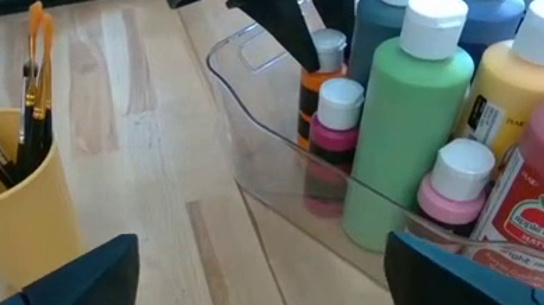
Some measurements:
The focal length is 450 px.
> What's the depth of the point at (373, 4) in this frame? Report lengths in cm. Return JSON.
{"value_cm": 28.2}
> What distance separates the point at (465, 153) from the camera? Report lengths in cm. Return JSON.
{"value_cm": 23.6}
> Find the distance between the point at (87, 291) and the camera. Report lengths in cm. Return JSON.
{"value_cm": 7.1}
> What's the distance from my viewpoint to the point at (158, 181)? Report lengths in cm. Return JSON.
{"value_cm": 36.7}
